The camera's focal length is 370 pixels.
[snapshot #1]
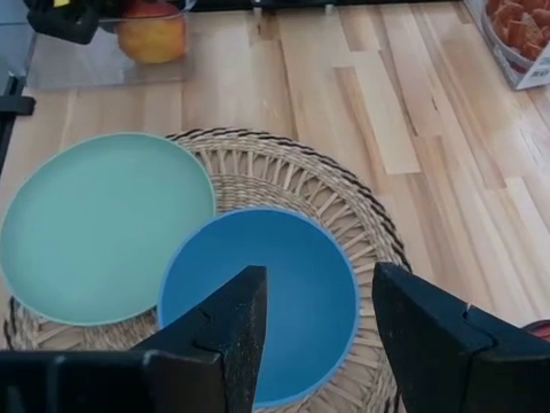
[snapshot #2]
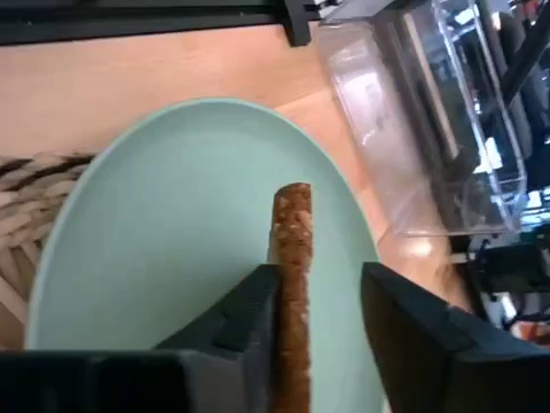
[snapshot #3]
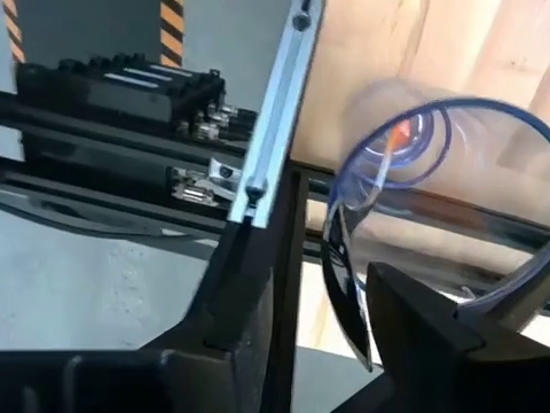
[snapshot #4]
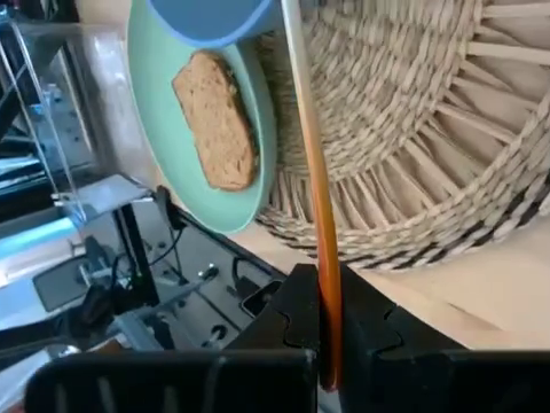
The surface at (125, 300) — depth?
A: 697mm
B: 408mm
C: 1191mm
A
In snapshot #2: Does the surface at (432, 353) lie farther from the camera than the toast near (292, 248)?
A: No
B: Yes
A
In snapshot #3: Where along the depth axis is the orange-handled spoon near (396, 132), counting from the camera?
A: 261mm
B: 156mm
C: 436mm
A
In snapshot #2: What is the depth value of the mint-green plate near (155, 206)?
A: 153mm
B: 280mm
A
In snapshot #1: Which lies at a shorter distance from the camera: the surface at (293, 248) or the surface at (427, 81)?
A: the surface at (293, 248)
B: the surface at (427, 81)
A
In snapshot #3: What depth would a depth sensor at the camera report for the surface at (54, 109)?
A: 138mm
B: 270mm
B
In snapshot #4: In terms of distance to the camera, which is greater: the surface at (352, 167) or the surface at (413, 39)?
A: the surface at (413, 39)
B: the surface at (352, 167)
B
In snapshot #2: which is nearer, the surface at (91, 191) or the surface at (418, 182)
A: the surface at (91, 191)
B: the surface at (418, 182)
A
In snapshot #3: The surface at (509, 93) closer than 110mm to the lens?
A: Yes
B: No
B
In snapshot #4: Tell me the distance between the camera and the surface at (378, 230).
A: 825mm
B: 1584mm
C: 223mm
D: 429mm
C
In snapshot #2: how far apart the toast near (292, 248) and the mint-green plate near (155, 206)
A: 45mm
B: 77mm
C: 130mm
B
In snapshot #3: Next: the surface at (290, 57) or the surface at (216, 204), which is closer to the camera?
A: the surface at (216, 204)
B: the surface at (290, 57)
B
